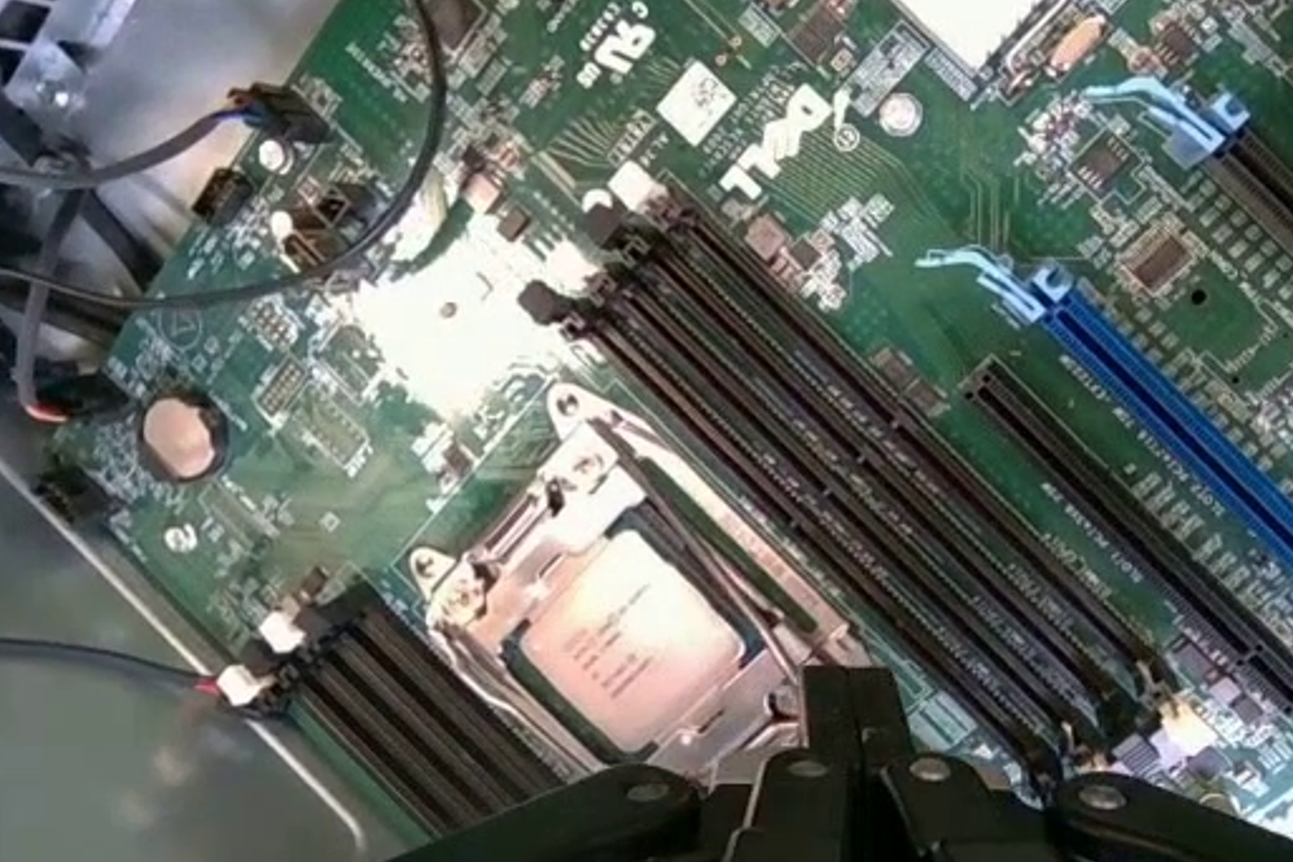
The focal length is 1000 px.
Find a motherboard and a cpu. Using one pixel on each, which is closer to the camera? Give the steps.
Motherboard: pixel (795, 97), depth ≈ 19.8 cm
Cpu: pixel (631, 638), depth ≈ 22.1 cm
Compare the depths: 19.8 < 22.1
Closer: motherboard
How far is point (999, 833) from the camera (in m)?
0.099
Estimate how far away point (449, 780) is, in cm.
24.6
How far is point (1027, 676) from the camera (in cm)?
20.5
